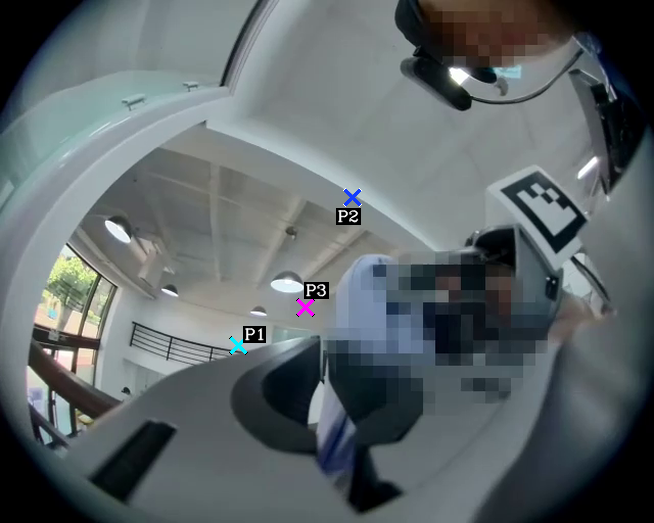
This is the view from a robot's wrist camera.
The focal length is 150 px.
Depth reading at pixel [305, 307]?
Pixel [305, 307] lies at roughly 24.4 ft from the camera.
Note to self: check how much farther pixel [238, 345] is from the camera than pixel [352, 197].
Pixel [238, 345] is more remote from the camera than pixel [352, 197] by 13.4 ft.
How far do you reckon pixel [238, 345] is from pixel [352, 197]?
In the real scene, pixel [238, 345] and pixel [352, 197] are separated by 21.7 ft, point to point.
